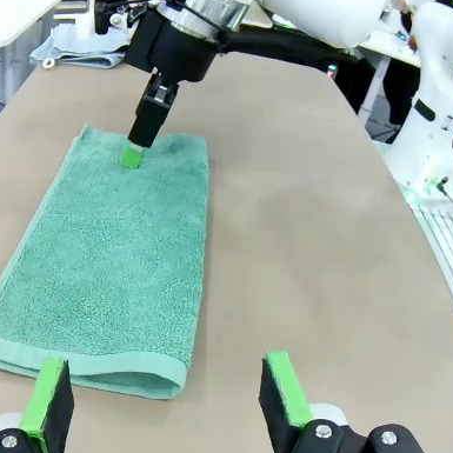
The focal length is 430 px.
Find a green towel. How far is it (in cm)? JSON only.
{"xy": [98, 290], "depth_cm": 37.2}
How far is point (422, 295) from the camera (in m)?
0.419
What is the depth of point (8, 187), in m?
0.460
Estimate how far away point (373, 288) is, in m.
0.417
